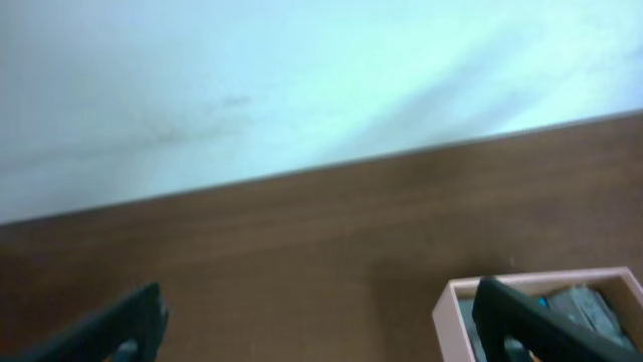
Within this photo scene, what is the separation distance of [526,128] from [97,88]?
715mm

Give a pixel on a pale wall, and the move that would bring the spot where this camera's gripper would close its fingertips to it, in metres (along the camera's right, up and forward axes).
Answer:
(300, 81), offset (-0.030, 0.178, 0.377)

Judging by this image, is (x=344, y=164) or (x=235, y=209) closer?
(x=235, y=209)

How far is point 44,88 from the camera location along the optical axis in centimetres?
42.2

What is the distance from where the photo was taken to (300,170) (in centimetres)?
60.8

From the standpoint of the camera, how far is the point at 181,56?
1.376 feet

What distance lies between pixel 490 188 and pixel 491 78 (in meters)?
0.179

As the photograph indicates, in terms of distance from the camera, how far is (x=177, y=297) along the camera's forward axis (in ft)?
1.544

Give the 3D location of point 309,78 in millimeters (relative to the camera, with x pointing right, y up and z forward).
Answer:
(-18, 148, 470)

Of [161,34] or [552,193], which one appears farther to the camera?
[552,193]

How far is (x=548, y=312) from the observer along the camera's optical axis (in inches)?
2.76

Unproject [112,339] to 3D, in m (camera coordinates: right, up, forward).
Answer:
(-0.047, -0.035, 0.072)

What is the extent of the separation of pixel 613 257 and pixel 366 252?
343 millimetres

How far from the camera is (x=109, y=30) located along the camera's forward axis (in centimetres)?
38.4

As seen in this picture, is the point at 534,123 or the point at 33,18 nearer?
the point at 33,18

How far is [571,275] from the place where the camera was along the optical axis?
0.347 meters

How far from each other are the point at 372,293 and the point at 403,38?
1.158 ft

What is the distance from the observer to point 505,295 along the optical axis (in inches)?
3.18
